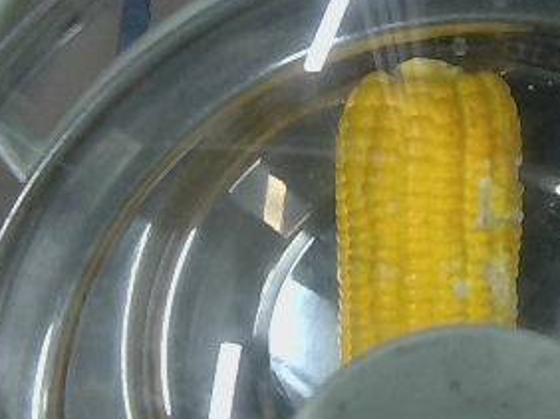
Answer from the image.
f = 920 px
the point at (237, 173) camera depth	252 mm
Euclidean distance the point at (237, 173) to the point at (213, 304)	37 mm
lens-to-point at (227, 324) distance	261 mm
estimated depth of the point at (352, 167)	240 mm
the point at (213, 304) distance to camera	257 mm
